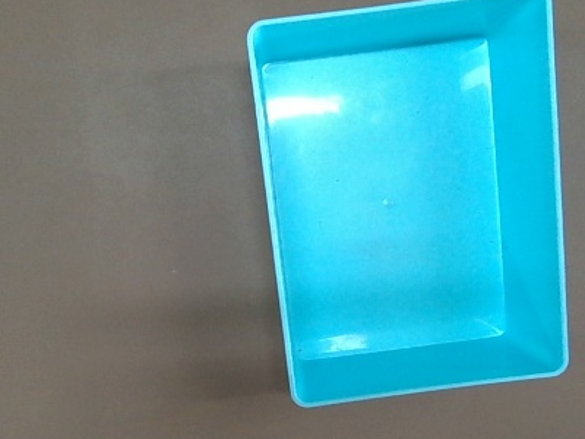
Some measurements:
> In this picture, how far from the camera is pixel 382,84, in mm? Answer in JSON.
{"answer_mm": 560}
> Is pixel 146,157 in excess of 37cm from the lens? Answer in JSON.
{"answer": true}
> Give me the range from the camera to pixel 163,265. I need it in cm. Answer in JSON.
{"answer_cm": 55.8}
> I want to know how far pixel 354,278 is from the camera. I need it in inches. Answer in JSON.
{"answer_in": 22.3}
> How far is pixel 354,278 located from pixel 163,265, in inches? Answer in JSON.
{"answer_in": 7.5}
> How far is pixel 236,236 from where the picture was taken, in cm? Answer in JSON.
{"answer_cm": 56.1}
